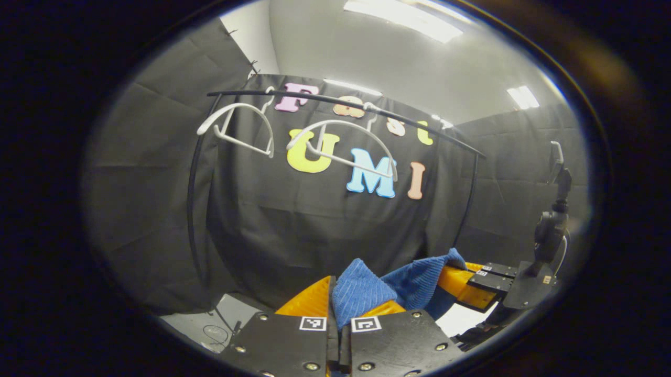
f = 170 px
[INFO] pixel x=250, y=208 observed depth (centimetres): 90
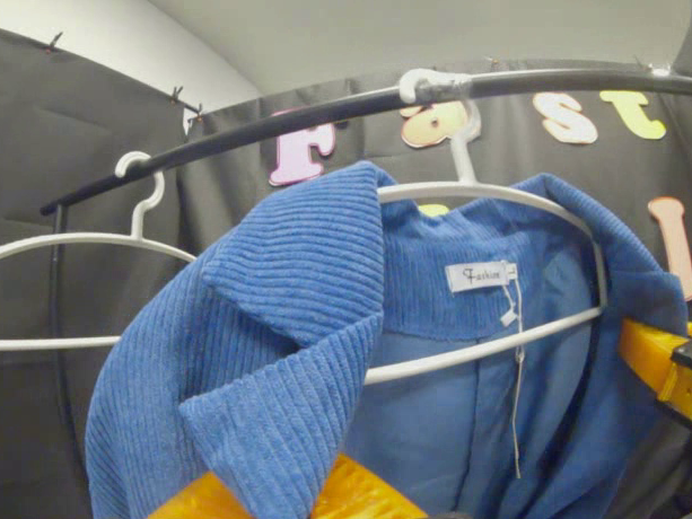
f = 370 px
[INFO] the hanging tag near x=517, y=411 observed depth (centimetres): 20
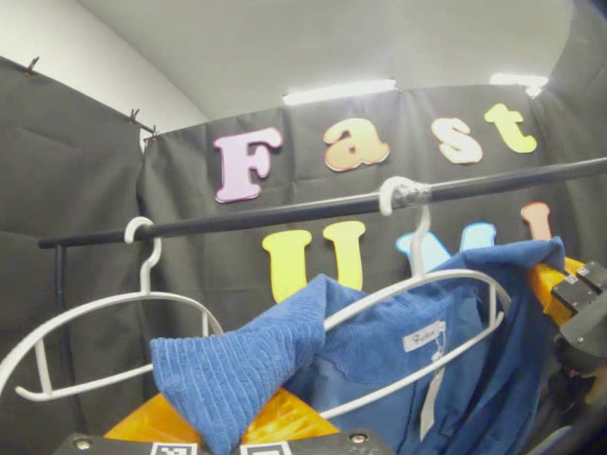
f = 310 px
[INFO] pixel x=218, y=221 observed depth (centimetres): 28
